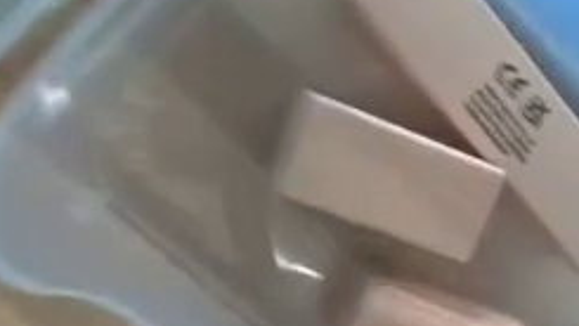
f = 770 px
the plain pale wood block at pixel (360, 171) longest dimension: 2.5 inches.
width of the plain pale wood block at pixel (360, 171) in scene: 1.1 inches.
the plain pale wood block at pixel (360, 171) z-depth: 8.4 inches.
